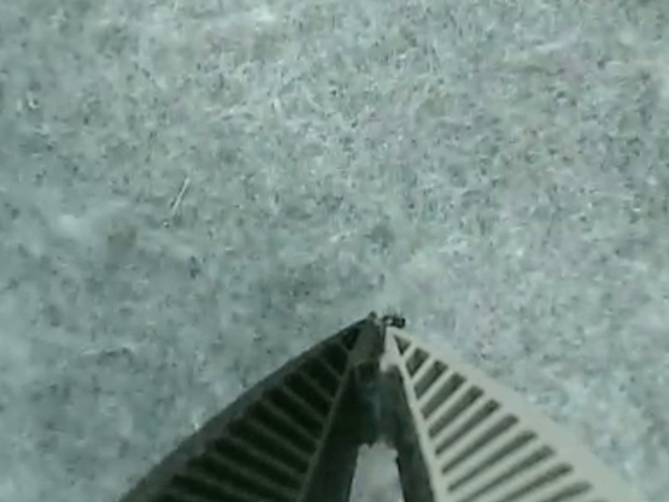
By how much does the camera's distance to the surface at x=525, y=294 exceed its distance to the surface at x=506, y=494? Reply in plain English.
The depth of the surface at x=525, y=294 exceeds that of the surface at x=506, y=494 by 4.6 cm.
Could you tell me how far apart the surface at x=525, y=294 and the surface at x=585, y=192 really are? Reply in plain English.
The real-world distance between the surface at x=525, y=294 and the surface at x=585, y=192 is approximately 2.0 cm.
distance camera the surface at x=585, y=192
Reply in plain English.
Looking through the camera, the surface at x=585, y=192 is about 13.0 cm away.
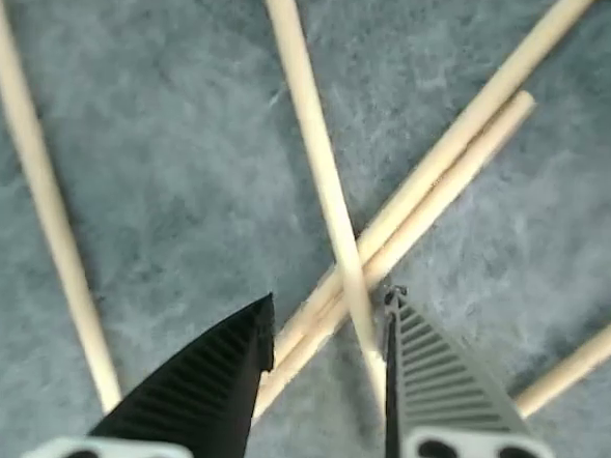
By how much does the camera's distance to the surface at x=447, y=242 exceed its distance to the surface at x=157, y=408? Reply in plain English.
The depth of the surface at x=447, y=242 exceeds that of the surface at x=157, y=408 by 3.6 cm.
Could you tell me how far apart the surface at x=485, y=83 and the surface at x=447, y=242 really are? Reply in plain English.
The real-world distance between the surface at x=485, y=83 and the surface at x=447, y=242 is approximately 4.0 cm.
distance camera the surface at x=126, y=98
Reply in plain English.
Looking through the camera, the surface at x=126, y=98 is about 11.6 cm away.
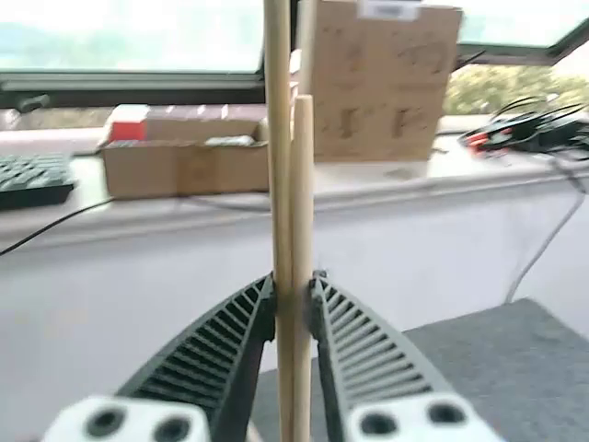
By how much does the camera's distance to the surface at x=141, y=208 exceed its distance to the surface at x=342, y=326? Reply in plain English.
The depth of the surface at x=141, y=208 exceeds that of the surface at x=342, y=326 by 28.5 cm.
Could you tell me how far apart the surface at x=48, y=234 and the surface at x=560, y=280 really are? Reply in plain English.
The real-world distance between the surface at x=48, y=234 and the surface at x=560, y=280 is approximately 81.6 cm.
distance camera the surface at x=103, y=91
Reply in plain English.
Looking through the camera, the surface at x=103, y=91 is about 69.9 cm away.
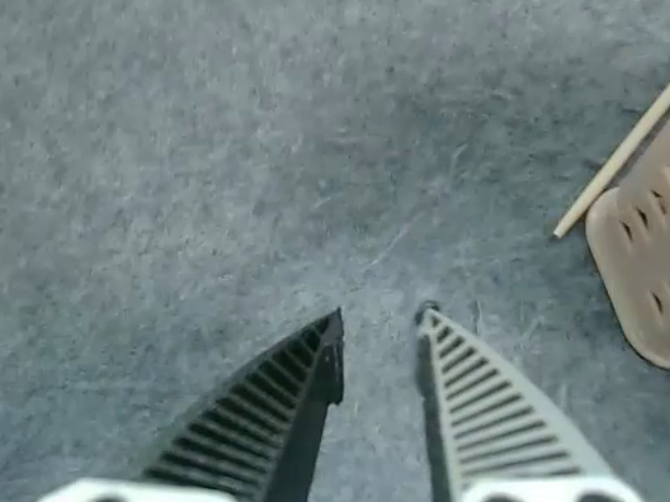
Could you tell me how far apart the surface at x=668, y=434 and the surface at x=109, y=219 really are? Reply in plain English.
The real-world distance between the surface at x=668, y=434 and the surface at x=109, y=219 is approximately 25.2 cm.
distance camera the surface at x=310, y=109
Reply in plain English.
Looking through the camera, the surface at x=310, y=109 is about 28.0 cm away.
